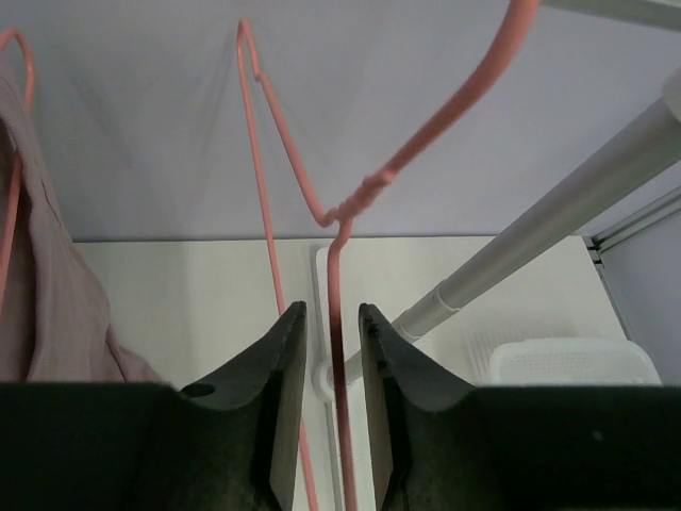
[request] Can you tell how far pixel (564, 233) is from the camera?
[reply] 17.9 cm
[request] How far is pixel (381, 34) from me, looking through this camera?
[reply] 32.0 cm
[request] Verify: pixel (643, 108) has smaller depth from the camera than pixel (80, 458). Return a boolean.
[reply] false
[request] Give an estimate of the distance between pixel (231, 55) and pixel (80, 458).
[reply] 33.9 cm
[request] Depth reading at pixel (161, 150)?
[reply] 39.8 cm
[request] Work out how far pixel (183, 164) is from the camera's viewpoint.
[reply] 42.1 cm
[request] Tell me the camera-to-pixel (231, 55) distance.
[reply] 31.6 cm
